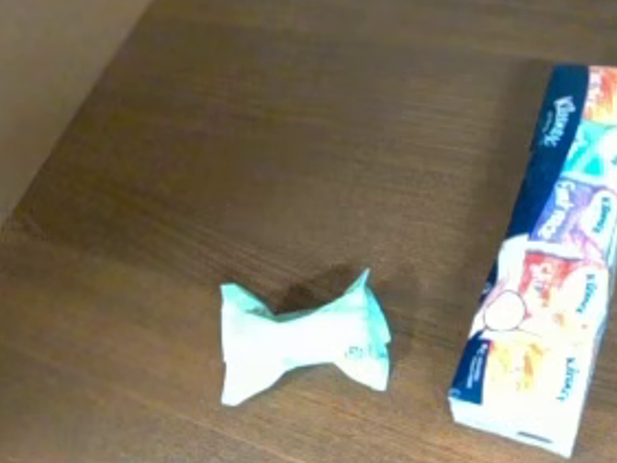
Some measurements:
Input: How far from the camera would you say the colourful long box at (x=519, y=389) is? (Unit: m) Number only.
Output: 0.406
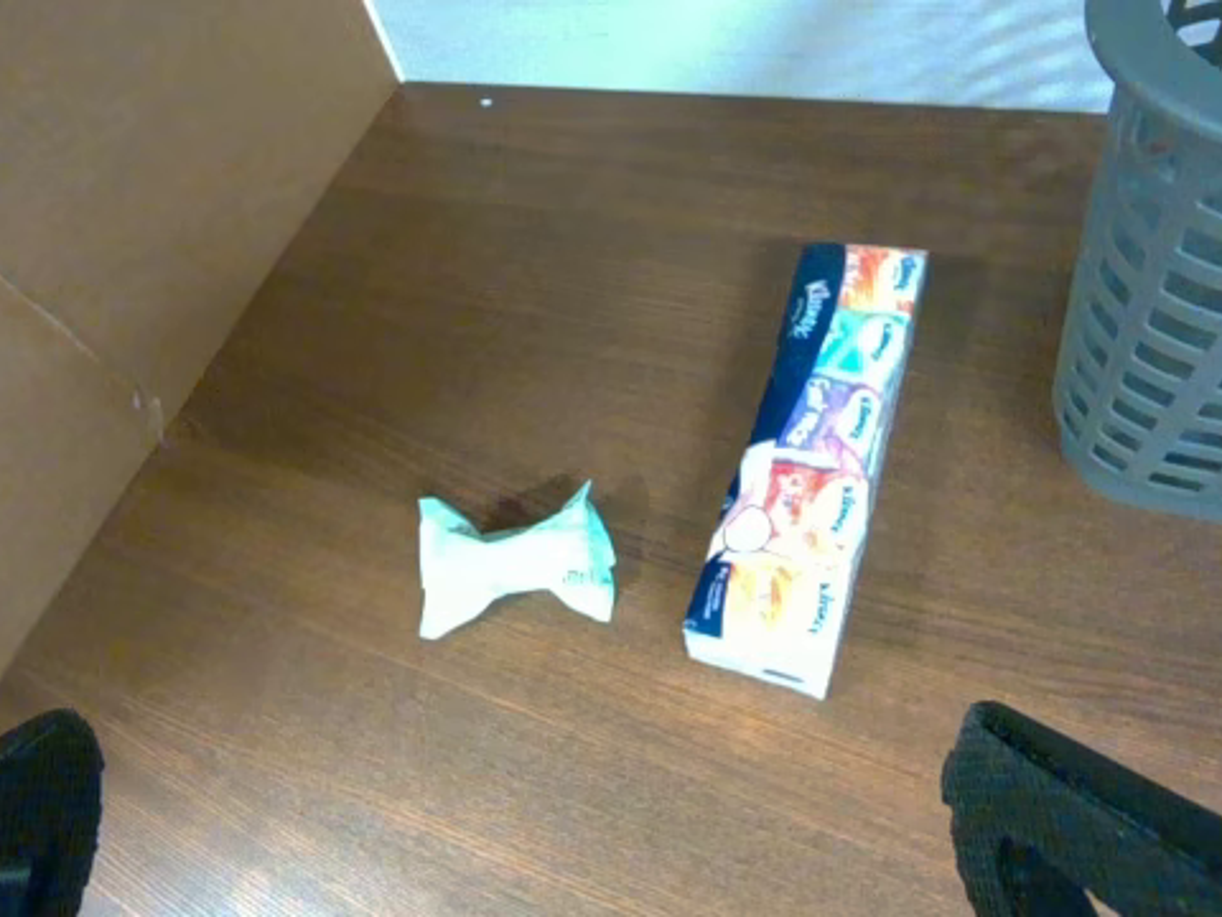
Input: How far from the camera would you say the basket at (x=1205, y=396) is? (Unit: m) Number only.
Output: 0.325
